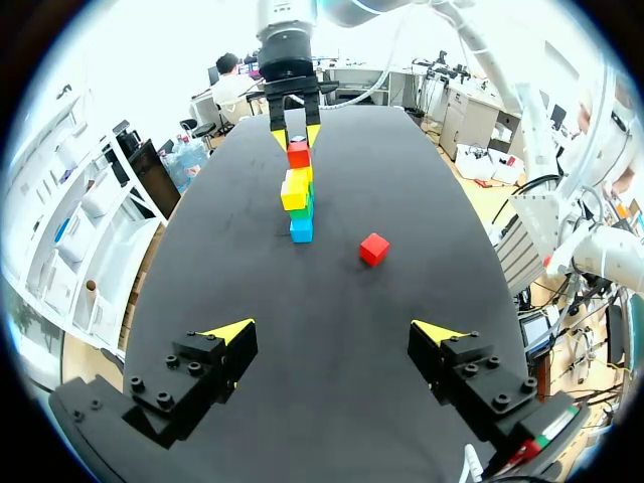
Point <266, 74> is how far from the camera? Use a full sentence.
The z-distance from the camera to point <266, 74> is 0.201 m.
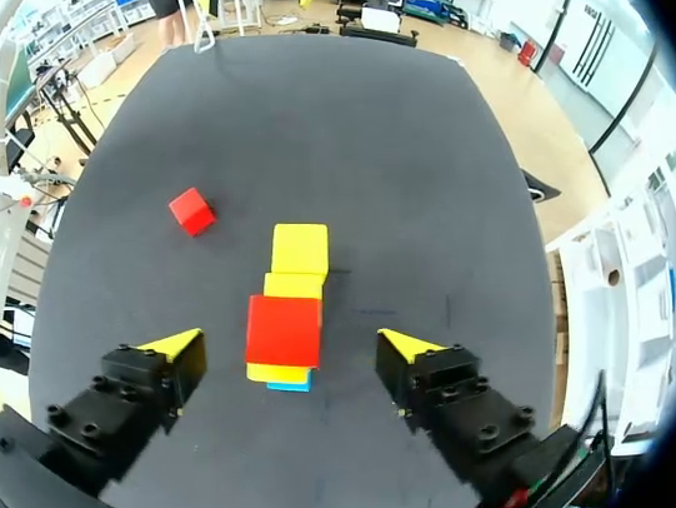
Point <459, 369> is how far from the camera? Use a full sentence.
The z-distance from the camera to point <459, 369> is 0.072 m.
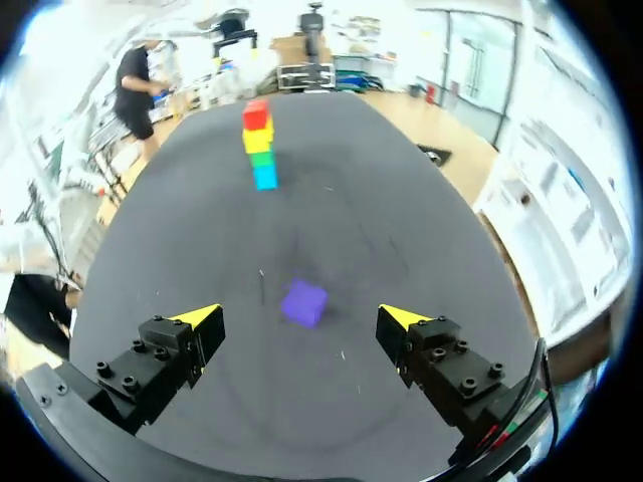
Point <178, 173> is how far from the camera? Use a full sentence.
The z-distance from the camera to point <178, 173> is 0.382 m.
